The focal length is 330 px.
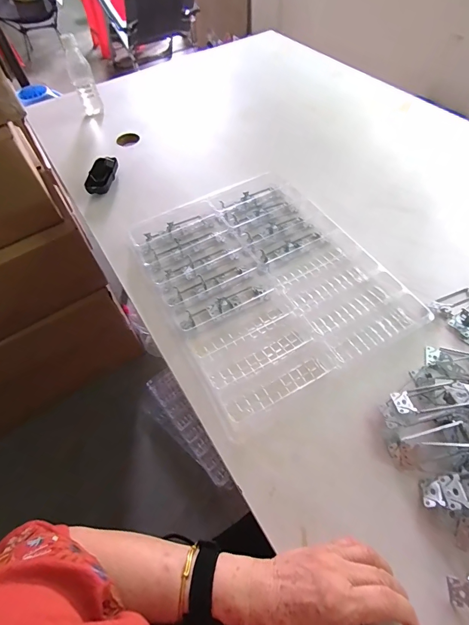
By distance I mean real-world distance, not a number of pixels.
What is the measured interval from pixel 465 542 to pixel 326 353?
251 millimetres

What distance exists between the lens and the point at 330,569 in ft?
1.022

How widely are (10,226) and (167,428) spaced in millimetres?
744

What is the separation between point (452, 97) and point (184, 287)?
1582 millimetres

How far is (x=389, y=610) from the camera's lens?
28.4 centimetres

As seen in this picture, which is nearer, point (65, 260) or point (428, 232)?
point (428, 232)

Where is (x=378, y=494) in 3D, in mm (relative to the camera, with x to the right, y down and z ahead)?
(170, 215, 393)

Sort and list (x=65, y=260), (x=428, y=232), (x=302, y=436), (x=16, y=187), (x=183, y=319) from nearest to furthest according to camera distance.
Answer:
(x=302, y=436)
(x=183, y=319)
(x=428, y=232)
(x=16, y=187)
(x=65, y=260)

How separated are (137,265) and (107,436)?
41.22 inches

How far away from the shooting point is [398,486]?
1.292 ft

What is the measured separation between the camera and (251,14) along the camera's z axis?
2.154m

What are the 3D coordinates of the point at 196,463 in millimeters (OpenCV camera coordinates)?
(-118, 476, 1050)

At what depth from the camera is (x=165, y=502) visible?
100.8cm

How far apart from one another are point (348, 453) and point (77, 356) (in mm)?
1107

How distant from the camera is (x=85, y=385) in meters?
1.308

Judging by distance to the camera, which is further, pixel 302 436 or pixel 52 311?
pixel 52 311

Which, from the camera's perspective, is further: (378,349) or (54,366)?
(54,366)

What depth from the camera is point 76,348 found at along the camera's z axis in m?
1.237

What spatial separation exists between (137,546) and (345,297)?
0.433 meters

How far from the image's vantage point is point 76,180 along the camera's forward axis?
80.2cm

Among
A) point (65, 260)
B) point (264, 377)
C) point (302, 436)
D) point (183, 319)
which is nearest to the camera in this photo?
point (302, 436)

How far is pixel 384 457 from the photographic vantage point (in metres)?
0.410

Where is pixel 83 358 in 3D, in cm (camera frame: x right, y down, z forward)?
(-57.1, 17.5, 126.3)
